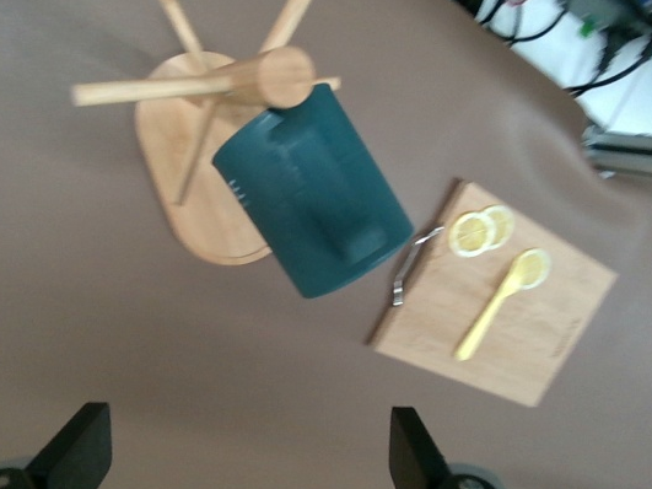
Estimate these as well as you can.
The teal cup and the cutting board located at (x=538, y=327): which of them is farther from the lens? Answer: cutting board
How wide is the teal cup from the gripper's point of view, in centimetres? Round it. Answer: 7
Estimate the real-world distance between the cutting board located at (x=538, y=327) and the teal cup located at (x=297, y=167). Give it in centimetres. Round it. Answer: 61
